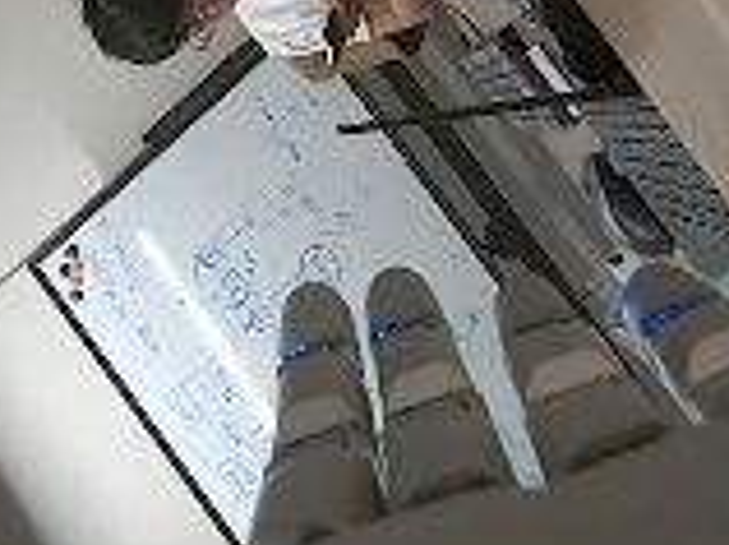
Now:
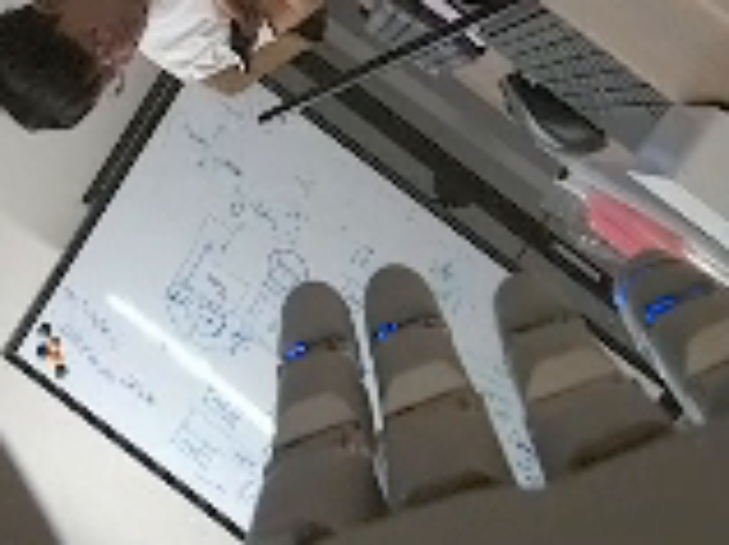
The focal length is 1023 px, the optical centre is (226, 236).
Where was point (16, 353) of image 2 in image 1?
[38, 265]
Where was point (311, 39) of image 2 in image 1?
[404, 50]
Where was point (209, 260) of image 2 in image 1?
[247, 235]
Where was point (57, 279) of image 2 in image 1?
[97, 206]
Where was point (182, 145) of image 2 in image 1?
[251, 115]
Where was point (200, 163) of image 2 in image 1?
[263, 138]
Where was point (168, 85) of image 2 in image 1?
[252, 52]
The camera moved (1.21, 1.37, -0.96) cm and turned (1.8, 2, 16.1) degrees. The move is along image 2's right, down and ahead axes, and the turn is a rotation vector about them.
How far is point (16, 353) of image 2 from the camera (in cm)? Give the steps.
Match in image 1: (38, 265)
Lens distortion: small, but non-square pixels can throw off triangulation
Depth ≈ 232.9 cm
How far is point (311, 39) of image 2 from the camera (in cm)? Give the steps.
Match in image 1: (404, 50)
Lens distortion: small, but non-square pixels can throw off triangulation
Depth ≈ 205.9 cm
